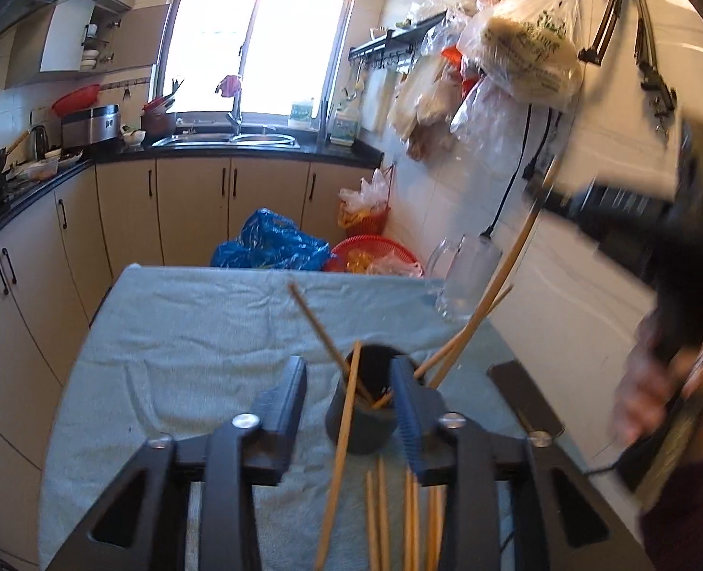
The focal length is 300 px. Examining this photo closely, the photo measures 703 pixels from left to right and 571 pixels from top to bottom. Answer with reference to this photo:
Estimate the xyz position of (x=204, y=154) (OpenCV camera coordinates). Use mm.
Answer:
(-652, -585, 1105)

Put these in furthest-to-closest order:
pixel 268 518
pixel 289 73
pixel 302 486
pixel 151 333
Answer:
pixel 289 73 > pixel 151 333 > pixel 302 486 > pixel 268 518

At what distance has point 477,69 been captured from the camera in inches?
20.86

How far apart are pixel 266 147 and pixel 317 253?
809 millimetres

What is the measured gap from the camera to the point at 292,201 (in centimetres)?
135.7

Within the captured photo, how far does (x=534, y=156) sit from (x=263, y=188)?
3.684ft

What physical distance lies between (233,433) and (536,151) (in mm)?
722

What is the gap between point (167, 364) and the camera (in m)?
0.311

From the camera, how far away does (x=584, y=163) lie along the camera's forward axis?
42.0 centimetres

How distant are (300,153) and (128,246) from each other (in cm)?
100.4

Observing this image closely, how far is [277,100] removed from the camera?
1550 millimetres

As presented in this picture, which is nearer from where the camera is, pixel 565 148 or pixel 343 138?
pixel 565 148

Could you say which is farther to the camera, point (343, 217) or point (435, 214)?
point (343, 217)

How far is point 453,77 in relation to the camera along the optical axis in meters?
0.645

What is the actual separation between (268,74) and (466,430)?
6.545ft

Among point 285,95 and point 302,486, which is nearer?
point 302,486

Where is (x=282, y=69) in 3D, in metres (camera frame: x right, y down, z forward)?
(-0.427, -1.344, 1.441)

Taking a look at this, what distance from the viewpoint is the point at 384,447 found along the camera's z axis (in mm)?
296

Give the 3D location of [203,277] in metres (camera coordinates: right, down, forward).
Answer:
(-0.259, -0.015, 0.471)

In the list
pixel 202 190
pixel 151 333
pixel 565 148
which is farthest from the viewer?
pixel 202 190

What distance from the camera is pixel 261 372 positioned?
346 millimetres

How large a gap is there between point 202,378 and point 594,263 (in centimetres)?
67.4

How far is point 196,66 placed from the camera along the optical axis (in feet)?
4.147
